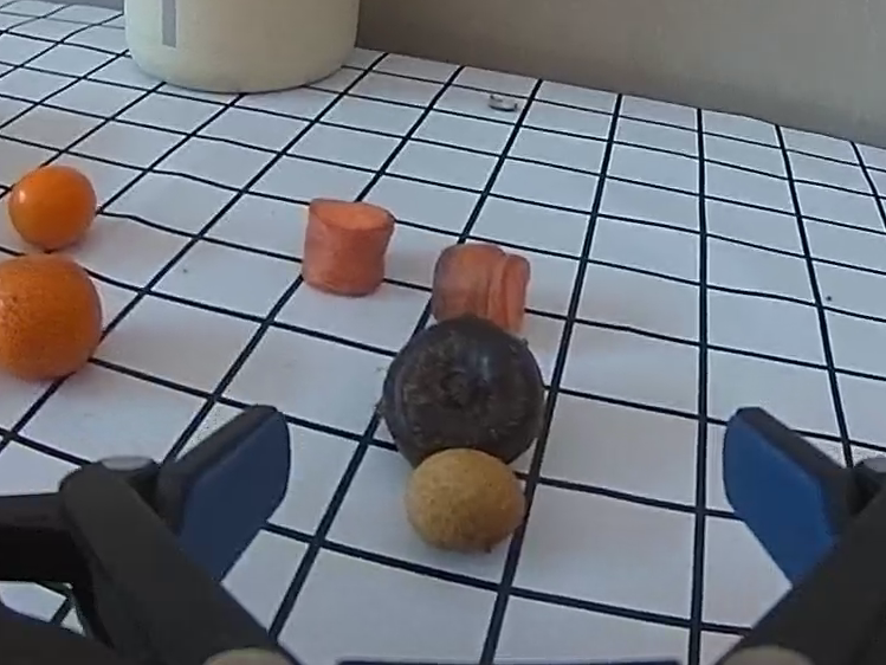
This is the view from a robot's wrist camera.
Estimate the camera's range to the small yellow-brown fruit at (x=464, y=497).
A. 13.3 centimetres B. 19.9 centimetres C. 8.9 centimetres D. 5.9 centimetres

B

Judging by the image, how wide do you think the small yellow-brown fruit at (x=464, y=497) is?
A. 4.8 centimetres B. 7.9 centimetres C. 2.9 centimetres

C

